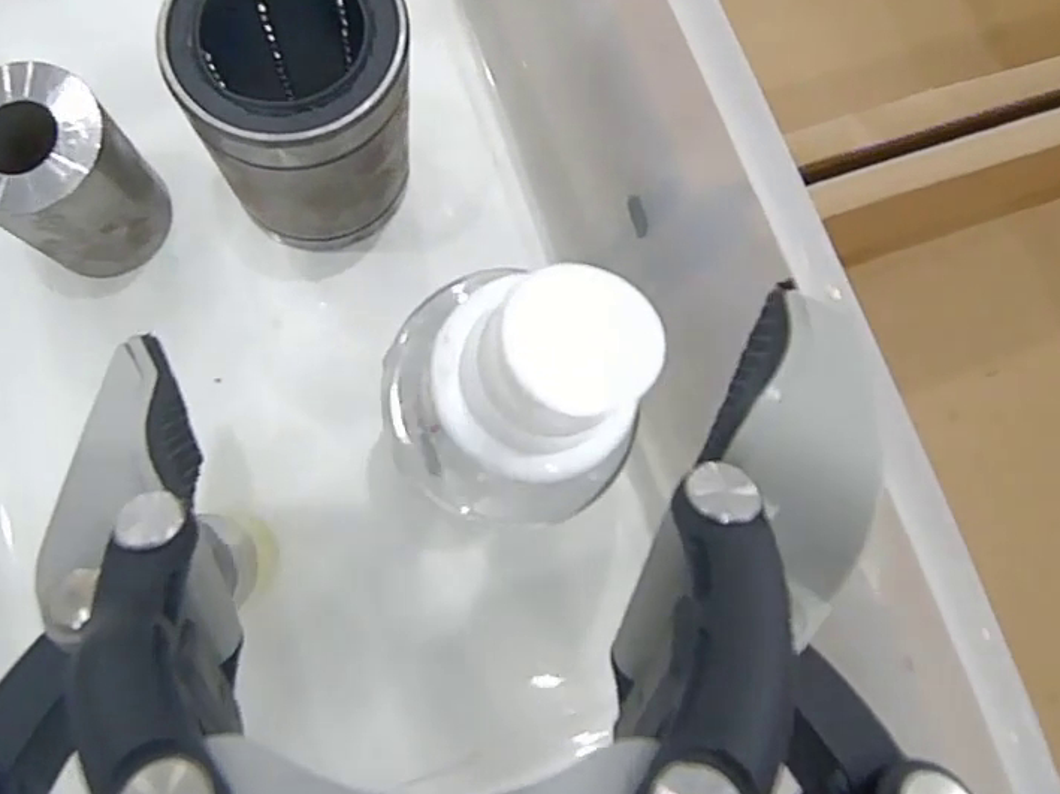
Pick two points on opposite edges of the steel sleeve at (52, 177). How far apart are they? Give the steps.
Real size ≈ 3.6 cm
Edges: (15, 236), (99, 104)
Size in pixels = √((99 - 15)² + (236 - 104)²) = 156 px
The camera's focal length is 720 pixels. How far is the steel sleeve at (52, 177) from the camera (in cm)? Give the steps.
Distance = focal length · real size / size in pixels = 720 · 3.6 / 156 = 16.6 cm
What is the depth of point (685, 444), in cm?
17.1
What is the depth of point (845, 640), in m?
0.126
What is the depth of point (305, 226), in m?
0.188
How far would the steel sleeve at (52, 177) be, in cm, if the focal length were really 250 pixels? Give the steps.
Distance = focal length · real size / size in pixels = 250 · 3.6 / 156 = 5.8 cm
